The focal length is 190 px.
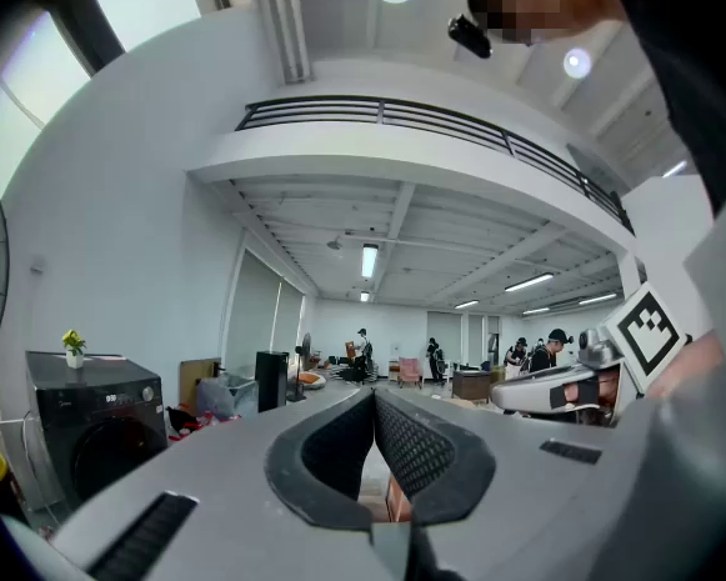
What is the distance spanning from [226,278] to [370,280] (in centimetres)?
321.1

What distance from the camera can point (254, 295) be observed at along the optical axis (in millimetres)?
3028

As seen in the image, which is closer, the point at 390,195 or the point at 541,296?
the point at 390,195

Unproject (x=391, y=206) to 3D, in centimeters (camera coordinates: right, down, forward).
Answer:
(32.5, -96.5, 205.4)

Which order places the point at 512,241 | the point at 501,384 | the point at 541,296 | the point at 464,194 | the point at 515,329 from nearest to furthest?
the point at 501,384
the point at 464,194
the point at 512,241
the point at 541,296
the point at 515,329

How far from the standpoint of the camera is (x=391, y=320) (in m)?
5.77

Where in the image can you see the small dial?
[149, 394]

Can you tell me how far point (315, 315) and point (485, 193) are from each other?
552.3 centimetres

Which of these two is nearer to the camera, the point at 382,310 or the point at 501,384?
the point at 501,384

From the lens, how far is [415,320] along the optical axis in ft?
18.93

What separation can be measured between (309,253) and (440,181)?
2.81 metres

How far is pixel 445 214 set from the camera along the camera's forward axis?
2.11 m

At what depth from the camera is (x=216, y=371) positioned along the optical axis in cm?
174.3

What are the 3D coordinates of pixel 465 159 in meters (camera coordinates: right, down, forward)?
(0.798, -1.049, 1.210)

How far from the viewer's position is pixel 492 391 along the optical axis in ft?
0.47

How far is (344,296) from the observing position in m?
5.76

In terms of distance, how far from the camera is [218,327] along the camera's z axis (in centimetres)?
195.1

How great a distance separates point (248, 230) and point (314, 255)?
4.716 ft
